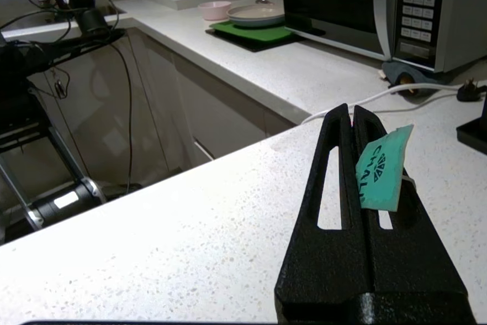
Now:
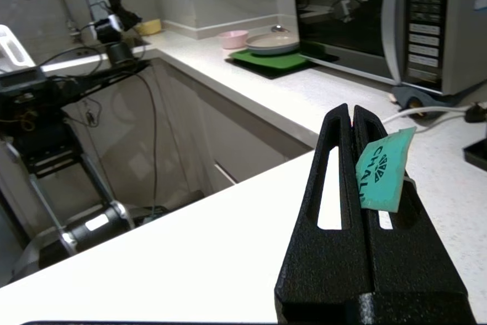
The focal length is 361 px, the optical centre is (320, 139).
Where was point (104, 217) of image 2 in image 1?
[74, 194]
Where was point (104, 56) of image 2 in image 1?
[73, 23]
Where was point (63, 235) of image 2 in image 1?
[29, 212]
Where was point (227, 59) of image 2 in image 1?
[208, 30]
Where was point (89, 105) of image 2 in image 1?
[58, 75]
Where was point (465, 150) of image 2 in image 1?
[459, 129]
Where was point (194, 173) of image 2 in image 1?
[173, 151]
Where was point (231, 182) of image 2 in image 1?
[209, 158]
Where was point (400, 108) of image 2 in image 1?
[390, 84]
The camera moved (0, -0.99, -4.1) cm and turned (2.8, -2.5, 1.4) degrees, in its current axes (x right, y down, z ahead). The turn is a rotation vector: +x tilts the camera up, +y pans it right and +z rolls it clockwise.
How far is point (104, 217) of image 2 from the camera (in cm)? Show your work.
In image 1: (74, 194)
Lens distortion: small
Without the rotation = (74, 194) rotated by (-2.8, 2.5, -1.4) degrees = (96, 216)
Parallax in x = 96 - 104 = -8 px, too small to triangulate
Depth by eye ≈ 106.7 cm
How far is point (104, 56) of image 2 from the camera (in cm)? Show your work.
In image 1: (73, 23)
Lens distortion: small
Without the rotation = (73, 23) rotated by (-2.8, 2.5, -1.4) degrees = (96, 51)
Parallax in x = 96 - 104 = -8 px, too small to triangulate
Depth by eye ≈ 131.0 cm
